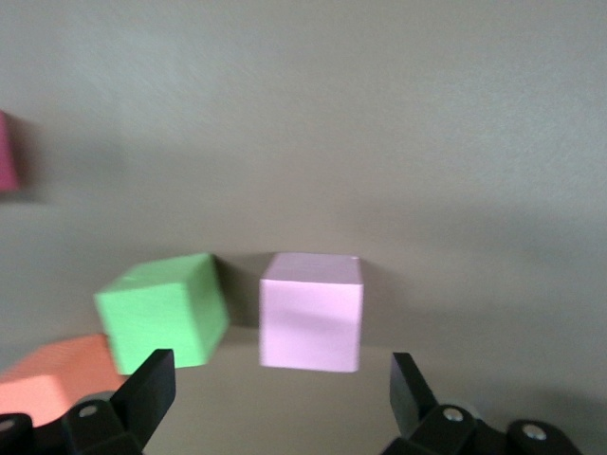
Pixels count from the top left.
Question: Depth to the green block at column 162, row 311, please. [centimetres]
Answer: 23.6 centimeters

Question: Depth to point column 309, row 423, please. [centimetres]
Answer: 31.8 centimeters

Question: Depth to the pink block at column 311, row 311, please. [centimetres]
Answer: 22.3 centimeters

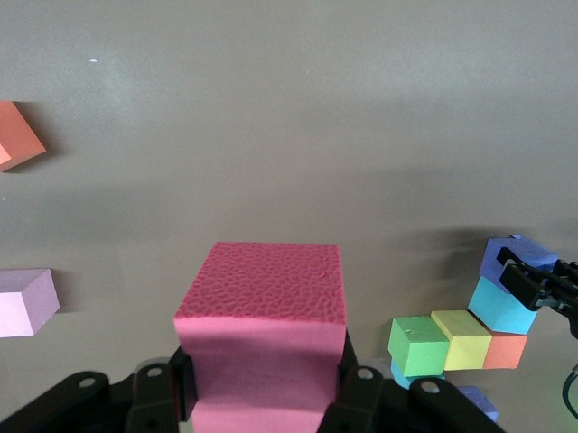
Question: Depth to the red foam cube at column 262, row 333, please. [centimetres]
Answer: 11.7 centimeters

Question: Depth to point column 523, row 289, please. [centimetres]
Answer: 39.2 centimeters

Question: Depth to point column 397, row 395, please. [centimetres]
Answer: 11.1 centimeters

